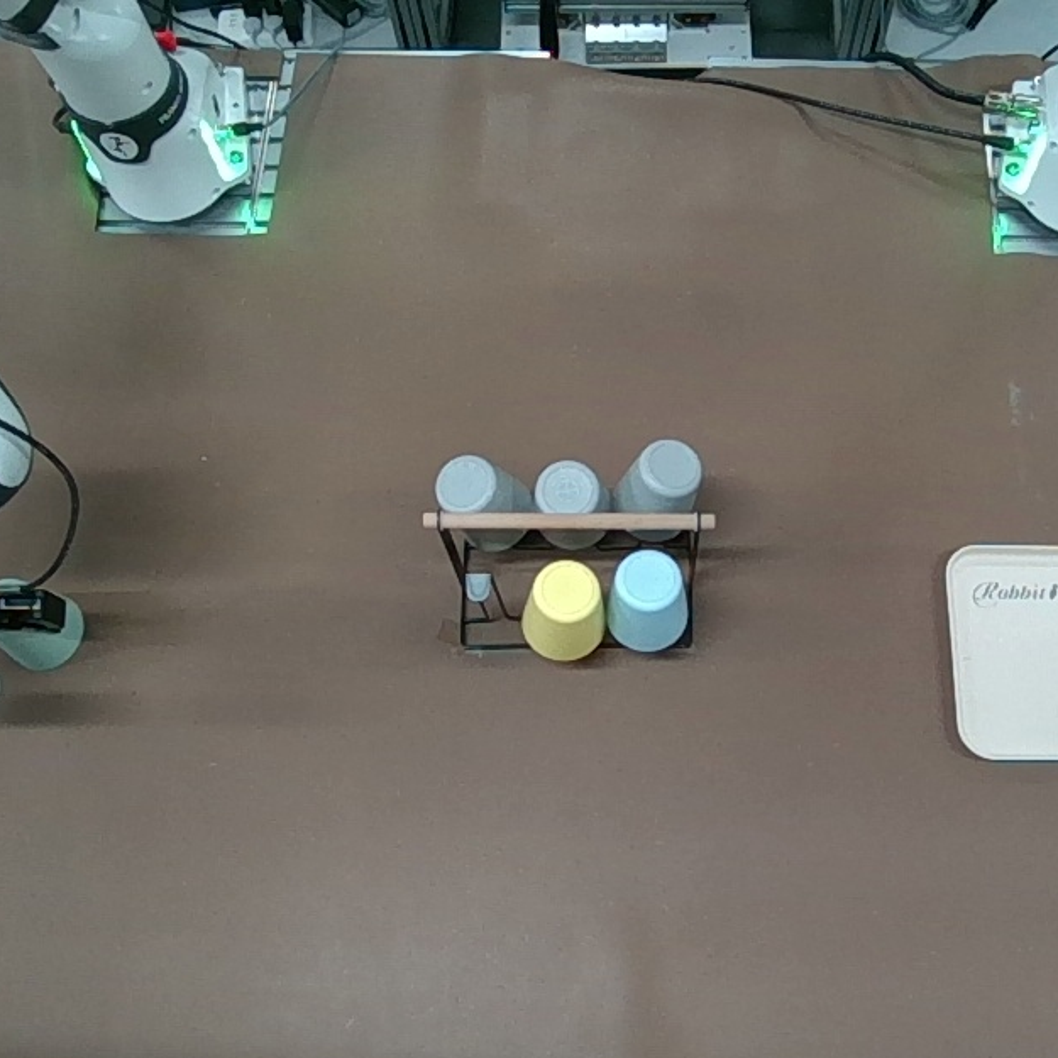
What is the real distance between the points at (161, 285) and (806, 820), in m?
0.915
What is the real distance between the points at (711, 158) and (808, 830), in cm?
77.7
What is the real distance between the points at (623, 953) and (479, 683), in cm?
29.4
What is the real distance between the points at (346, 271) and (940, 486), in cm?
70.3
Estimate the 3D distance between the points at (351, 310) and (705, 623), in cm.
53.5
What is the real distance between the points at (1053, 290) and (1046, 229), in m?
0.083
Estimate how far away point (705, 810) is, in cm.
105.4
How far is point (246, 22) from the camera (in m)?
2.223
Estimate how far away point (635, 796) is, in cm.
106.0
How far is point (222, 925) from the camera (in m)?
1.019
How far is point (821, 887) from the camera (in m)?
1.030
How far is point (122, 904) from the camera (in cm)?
102.6
